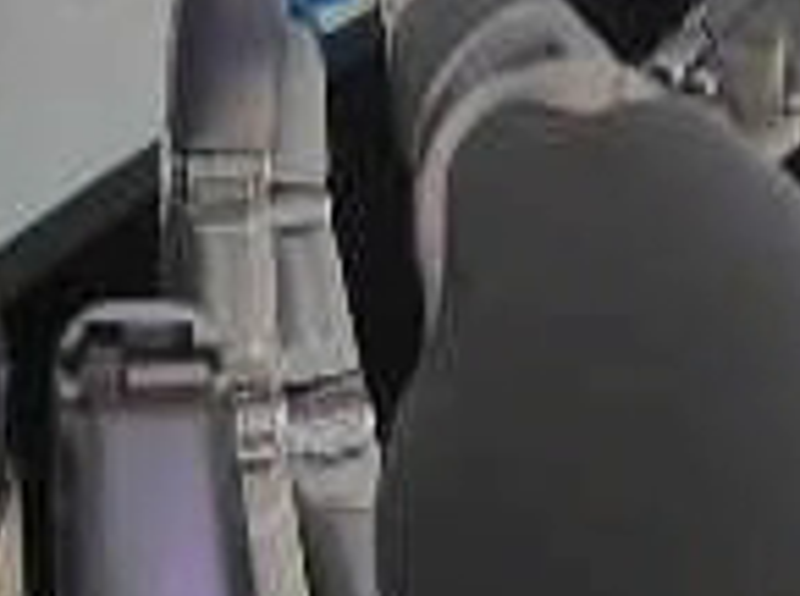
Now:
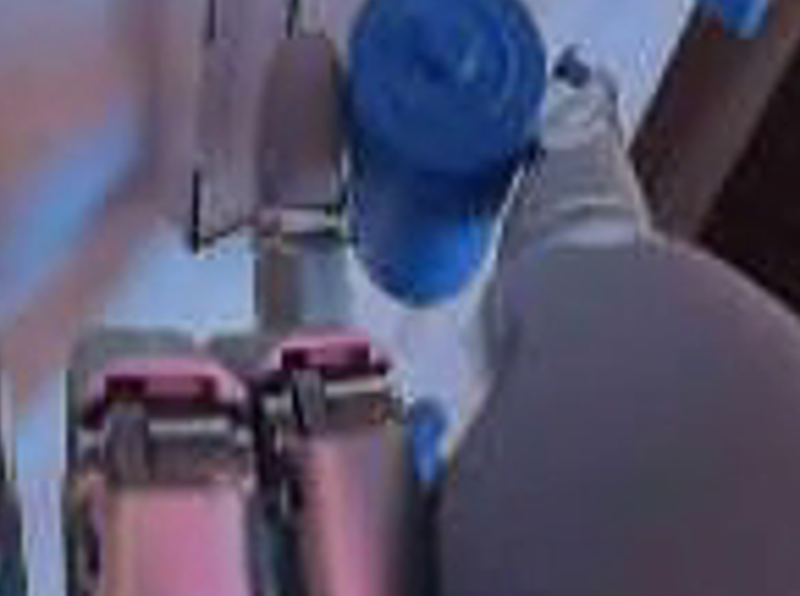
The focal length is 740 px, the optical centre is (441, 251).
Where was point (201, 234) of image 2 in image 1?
out of view
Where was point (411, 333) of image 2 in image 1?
out of view
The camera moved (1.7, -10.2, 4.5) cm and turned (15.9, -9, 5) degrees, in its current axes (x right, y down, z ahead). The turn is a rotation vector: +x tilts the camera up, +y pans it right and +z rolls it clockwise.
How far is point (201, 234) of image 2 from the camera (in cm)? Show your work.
In image 1: out of view, so can't triangulate
Estimated depth ≈ 14.0 cm
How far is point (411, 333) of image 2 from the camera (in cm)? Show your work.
In image 1: out of view, so can't triangulate
Estimated depth ≈ 27.9 cm
